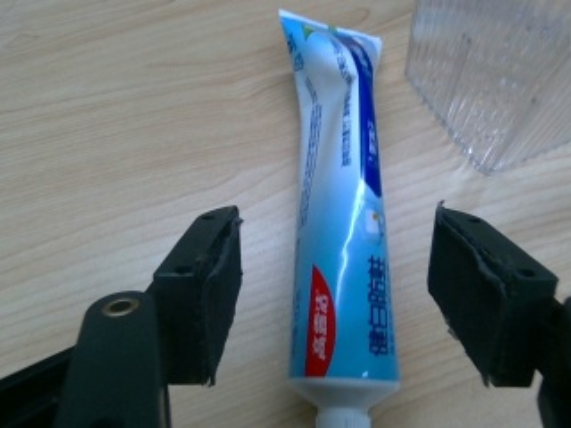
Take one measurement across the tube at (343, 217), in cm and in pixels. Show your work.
Physical span ≈ 3.5 cm
Endpoints: (297, 219), (385, 216)
Span in pixels = √((385 − 297)² + (219 − 216)²) = 88 px
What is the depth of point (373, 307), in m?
0.12
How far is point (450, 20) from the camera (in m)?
0.16
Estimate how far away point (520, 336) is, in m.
0.07
